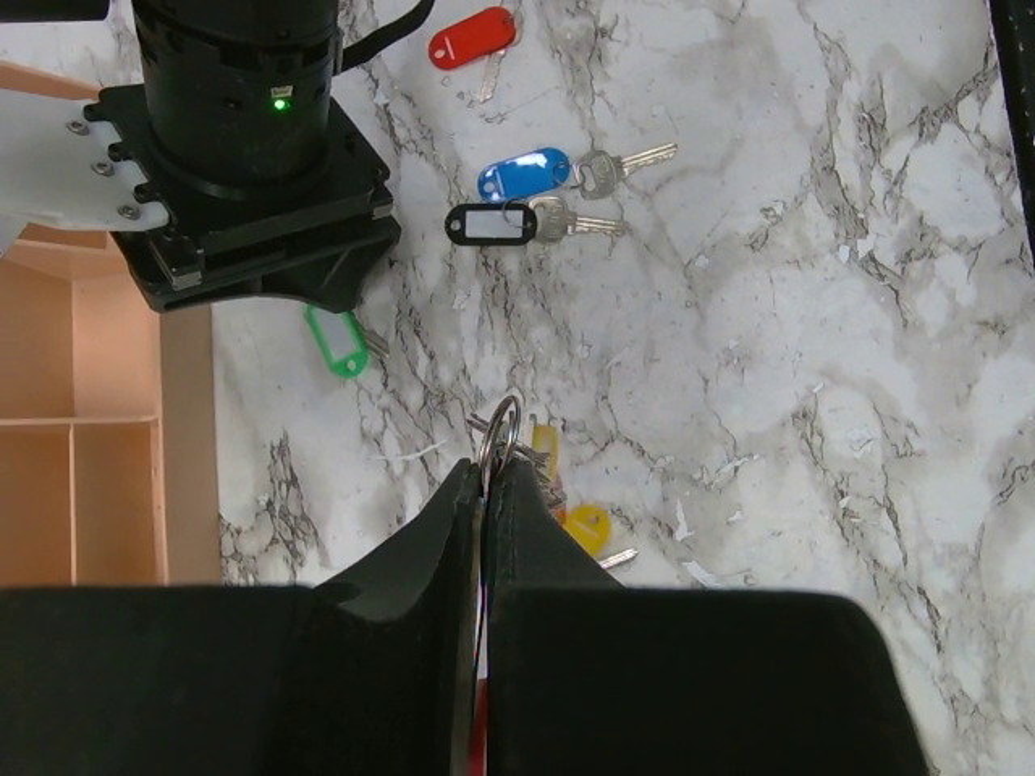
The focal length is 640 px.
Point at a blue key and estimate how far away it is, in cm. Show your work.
Pixel: (540, 170)
Edges: (479, 191), (567, 162)
Size in the image = √((567 − 479)² + (191 − 162)²) = 93 px
True size ≈ 4.8 cm
Distance = focal length × true size / size in the image = 640 × 4.8 / 93 = 33.0 cm
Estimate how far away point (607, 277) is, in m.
0.320
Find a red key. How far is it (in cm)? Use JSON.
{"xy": [482, 33], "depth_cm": 33.4}
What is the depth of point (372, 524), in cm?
32.5
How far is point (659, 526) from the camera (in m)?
0.307
